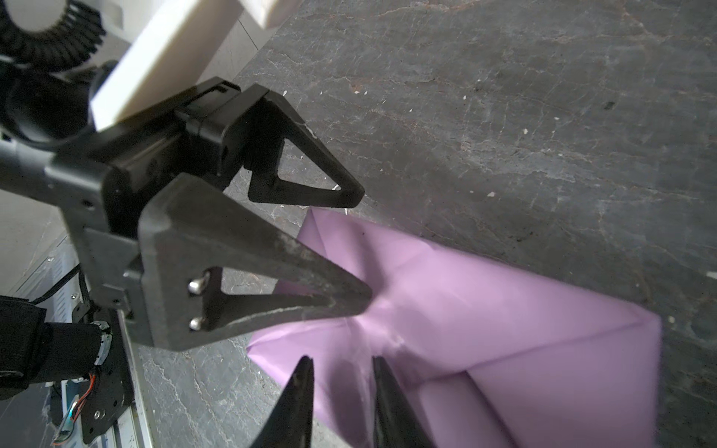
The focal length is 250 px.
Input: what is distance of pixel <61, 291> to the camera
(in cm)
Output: ~40.0 cm
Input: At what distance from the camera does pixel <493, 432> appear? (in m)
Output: ~0.079 m
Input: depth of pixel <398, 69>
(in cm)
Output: ~32.8 cm
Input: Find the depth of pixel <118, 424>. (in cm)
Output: ~29.7 cm
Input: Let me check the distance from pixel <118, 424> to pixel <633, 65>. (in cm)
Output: ~63.9 cm
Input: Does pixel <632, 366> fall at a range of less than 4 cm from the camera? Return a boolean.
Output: false
